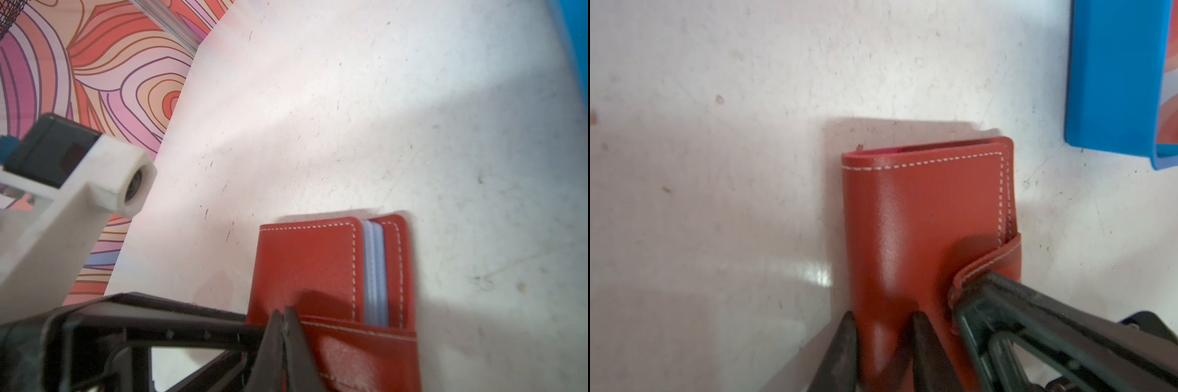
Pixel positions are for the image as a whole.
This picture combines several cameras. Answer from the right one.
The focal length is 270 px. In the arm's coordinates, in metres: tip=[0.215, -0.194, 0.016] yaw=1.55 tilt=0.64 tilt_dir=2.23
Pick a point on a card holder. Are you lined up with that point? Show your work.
Card holder: pixel (923, 213)
Going straight down, the gripper lands at: (882, 332)
Error right in the picture ≈ 0.010 m
Error up in the picture ≈ 0.039 m
Picture right, in the arm's axes = (cos(yaw), sin(yaw)) = (cos(1.55), sin(1.55)) = (0.021, 1.000)
Picture up, in the arm's axes = (-sin(yaw), cos(yaw)) = (-1.000, 0.021)
Move = error right * picture right + error up * picture up = 0.010 * (0.021, 1.000) + 0.039 * (-1.000, 0.021) = (-0.039, 0.011) m
New position = tip + move = (0.215, -0.194) + (-0.039, 0.011) = (0.176, -0.183) m
Length of the move = sqrt((-0.039)^2 + 0.011^2) = 0.041 m
Lined up (within 0.02 m)? 0.041 >= 0.02, so no
